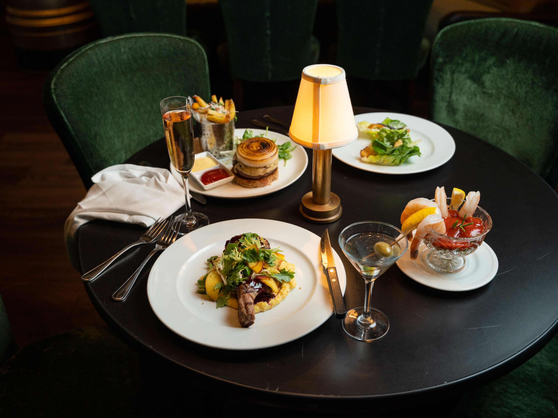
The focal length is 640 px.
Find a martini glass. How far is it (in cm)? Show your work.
Location: (369, 272)
Edge pixels: (365, 340), (373, 222)
Span in pixels = sqrt((373 - 365)**2 + (340 - 222)**2) = 118 px
True span ~ 16.9 cm
Distance from the camera = focal length * true span / span in pixels = 640 * 16.9 / 118 = 91.7 cm
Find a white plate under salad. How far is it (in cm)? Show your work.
Location: (224, 319)
Edge pixels: (147, 291), (345, 284)
Span in pixels = sqrt((345 - 147)**2 + (291 - 284)**2) = 198 px
True span ~ 29.3 cm
Distance from the camera = focal length * true span / span in pixels = 640 * 29.3 / 198 = 94.7 cm
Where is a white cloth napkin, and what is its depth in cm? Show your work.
Location: (124, 199)
Edge pixels: (64, 225), (174, 179)
Span in pixels = sqrt((174 - 64)**2 + (225 - 179)**2) = 119 px
True span ~ 21.6 cm
Distance from the camera = focal length * true span / span in pixels = 640 * 21.6 / 119 = 116.2 cm
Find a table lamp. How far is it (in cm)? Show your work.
Location: (322, 134)
Edge pixels: (321, 222), (324, 64)
Span in pixels = sqrt((324 - 321)**2 + (222 - 64)**2) = 158 px
True span ~ 25.7 cm
Distance from the camera = focal length * true span / span in pixels = 640 * 25.7 / 158 = 104.1 cm
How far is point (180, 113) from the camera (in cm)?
105.4
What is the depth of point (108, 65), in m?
1.512
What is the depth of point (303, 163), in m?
1.283
